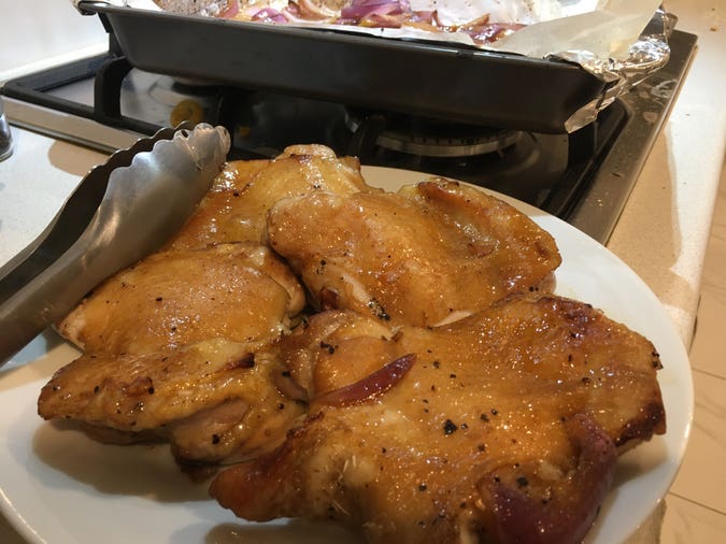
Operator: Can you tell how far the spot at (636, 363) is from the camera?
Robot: 34.1 cm.
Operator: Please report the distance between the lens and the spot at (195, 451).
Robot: 34.2 cm.
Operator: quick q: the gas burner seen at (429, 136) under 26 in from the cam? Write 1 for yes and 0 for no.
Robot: 1
